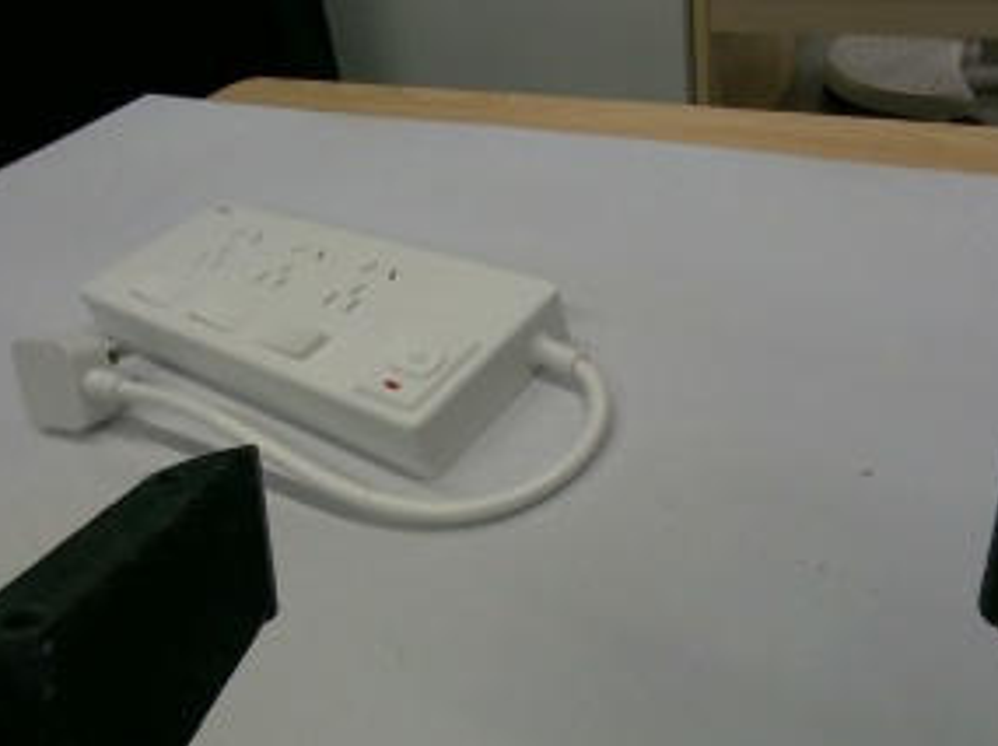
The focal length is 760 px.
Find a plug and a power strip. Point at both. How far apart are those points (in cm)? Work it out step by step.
Plug: at (54, 358), depth: about 28.6 cm
Power strip: at (369, 334), depth: about 27.8 cm
Offset in the image plane: about 12.2 cm
Depth offset = 28.6 - 27.8 = 0.8 cm
Straight-line distance = sqrt(offset in the image plane^2 + depth offset^2) = sqrt(12.2^2 + 0.8^2) = 12.2 cm
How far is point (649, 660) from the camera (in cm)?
19.5
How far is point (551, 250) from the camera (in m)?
0.351
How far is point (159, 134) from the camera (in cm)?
55.1
